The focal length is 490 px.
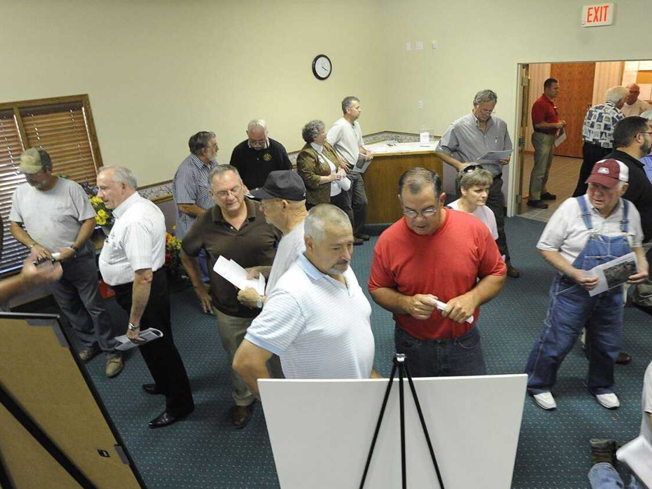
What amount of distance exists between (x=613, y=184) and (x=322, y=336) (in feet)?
5.39

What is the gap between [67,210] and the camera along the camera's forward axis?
3.56 meters

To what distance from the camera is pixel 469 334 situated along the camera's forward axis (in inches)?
87.0

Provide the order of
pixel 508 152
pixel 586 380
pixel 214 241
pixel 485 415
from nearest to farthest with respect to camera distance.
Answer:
pixel 485 415
pixel 214 241
pixel 586 380
pixel 508 152

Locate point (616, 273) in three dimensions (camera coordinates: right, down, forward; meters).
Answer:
(1.45, 0.14, 2.42)

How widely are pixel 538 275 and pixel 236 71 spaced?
3.94m

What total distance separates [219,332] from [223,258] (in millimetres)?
605

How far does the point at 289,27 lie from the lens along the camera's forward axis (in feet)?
19.7

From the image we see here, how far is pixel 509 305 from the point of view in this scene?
411 centimetres

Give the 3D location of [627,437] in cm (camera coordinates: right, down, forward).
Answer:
(164, 105, 264)

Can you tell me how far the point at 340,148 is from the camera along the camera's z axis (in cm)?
560

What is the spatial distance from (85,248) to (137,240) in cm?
145

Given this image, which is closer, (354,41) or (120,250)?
(120,250)

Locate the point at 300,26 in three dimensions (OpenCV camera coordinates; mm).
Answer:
(-309, -2705, 6104)

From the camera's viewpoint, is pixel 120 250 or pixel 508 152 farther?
pixel 508 152

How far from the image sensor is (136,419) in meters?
3.15

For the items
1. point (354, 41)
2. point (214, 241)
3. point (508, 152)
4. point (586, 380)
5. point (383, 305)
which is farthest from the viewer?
point (354, 41)

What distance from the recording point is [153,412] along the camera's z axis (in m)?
3.21

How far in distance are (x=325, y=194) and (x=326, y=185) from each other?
0.33 ft

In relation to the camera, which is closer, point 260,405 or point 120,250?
point 120,250

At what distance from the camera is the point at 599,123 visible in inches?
181

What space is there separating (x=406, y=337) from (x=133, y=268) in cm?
145

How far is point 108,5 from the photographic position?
461cm
